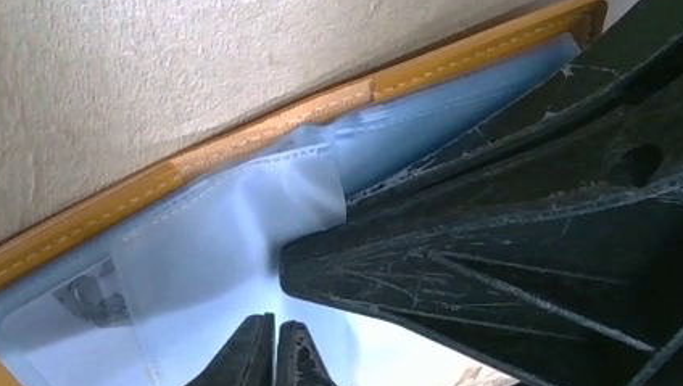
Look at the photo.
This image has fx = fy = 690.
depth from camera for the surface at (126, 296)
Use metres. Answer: 0.141
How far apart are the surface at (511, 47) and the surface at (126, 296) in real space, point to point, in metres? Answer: 0.097
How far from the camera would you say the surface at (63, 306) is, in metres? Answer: 0.134
